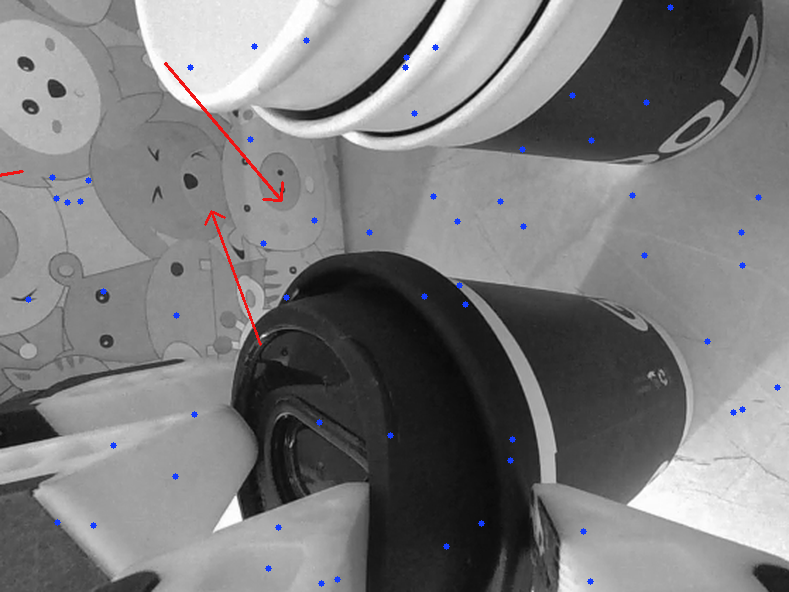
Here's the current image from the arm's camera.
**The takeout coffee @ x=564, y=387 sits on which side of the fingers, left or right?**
Right!

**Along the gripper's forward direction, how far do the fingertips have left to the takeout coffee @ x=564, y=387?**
It's 2.7 centimeters.

